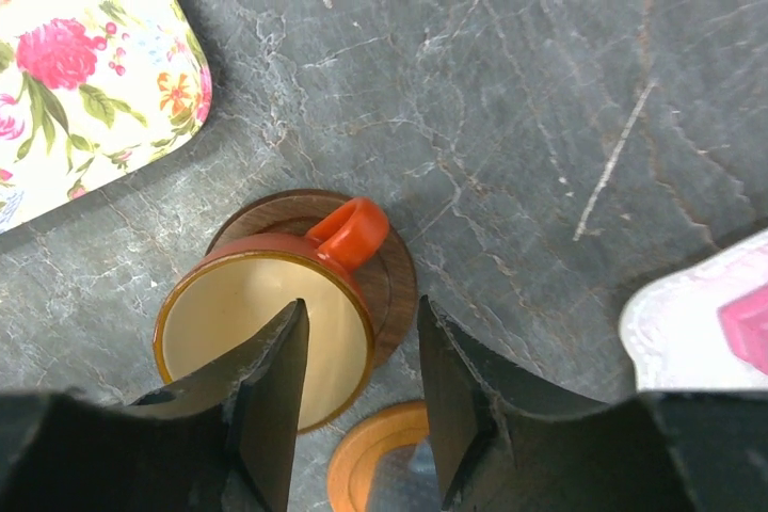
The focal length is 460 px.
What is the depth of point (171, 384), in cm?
8.2
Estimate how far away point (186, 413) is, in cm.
6.1
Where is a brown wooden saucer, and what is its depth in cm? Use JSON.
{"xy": [394, 429], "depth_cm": 21.8}
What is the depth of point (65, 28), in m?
0.154
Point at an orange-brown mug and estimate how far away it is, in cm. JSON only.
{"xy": [271, 269], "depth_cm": 13.7}
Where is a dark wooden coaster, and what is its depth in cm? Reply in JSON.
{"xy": [286, 212], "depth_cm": 17.6}
